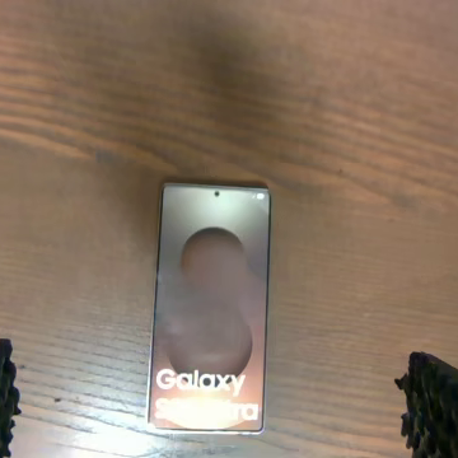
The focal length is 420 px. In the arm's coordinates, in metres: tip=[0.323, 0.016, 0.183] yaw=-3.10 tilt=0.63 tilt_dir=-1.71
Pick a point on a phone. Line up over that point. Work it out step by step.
Phone: pixel (211, 305)
Going straight down, the gripper lands at: (183, 324)
Error right in the image ≈ 0.019 m
Error up in the image ≈ 0.012 m
Image right, in the arm's axes = (cos(yaw), sin(yaw)) = (cos(-3.10), sin(-3.10)) = (-0.999, -0.042)
Image up, in the arm's axes = (-sin(yaw), cos(yaw)) = (0.042, -0.999)
Move = error right × image right + error up × image up = 0.019 × (-0.999, -0.042) + 0.012 × (0.042, -0.999) = (-0.018, -0.013) m
Goal = tip + move = (0.323, 0.016) + (-0.018, -0.013) = (0.305, 0.003) m
Length of the move = √((-0.018)² + (-0.013)²) = 0.022 m
Lined up already (within 0.02 m)? 0.022 ≥ 0.02, so no
